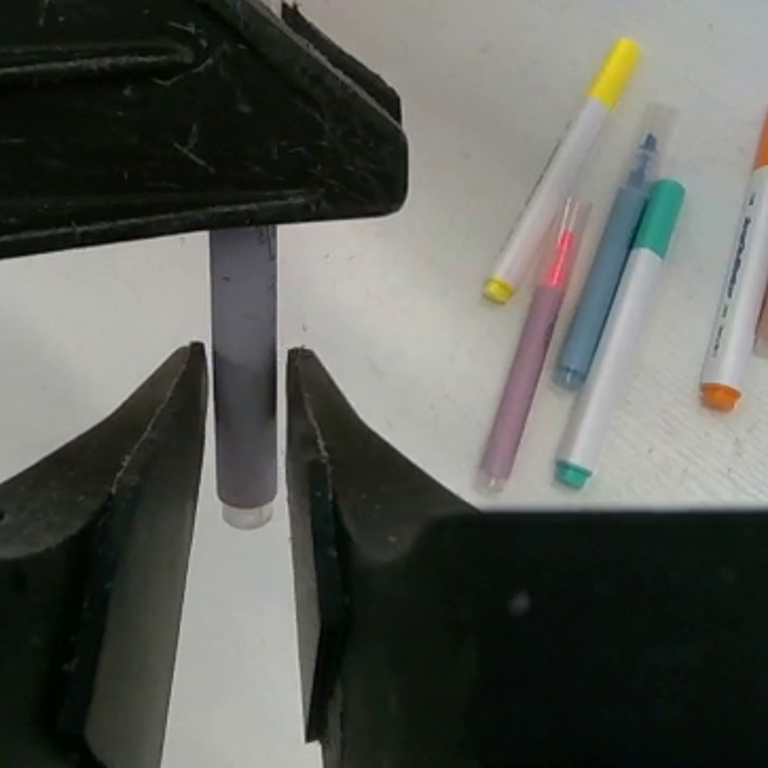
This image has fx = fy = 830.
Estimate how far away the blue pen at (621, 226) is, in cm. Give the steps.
Real span ≈ 12.2 cm
Opposite edges: (565, 388), (665, 104)
Span in pixels = sqrt((665 - 565)^2 + (388 - 104)^2) = 301 px
Distance from the camera = focal length * real span / span in pixels = 830 * 12.2 / 301 = 33.6 cm
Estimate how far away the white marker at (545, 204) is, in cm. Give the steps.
Real span ≈ 12.5 cm
Opposite edges: (494, 301), (633, 40)
Span in pixels = sqrt((633 - 494)^2 + (301 - 40)^2) = 296 px
Distance from the camera = focal length * real span / span in pixels = 830 * 12.5 / 296 = 35.1 cm
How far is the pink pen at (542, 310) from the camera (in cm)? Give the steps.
Real span ≈ 11.9 cm
Opposite edges: (490, 490), (575, 202)
Span in pixels = sqrt((575 - 490)^2 + (490 - 202)^2) = 300 px
Distance from the camera = focal length * real span / span in pixels = 830 * 11.9 / 300 = 32.9 cm
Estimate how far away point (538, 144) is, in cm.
35.3
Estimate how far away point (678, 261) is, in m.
0.317
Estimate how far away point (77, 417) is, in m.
0.399
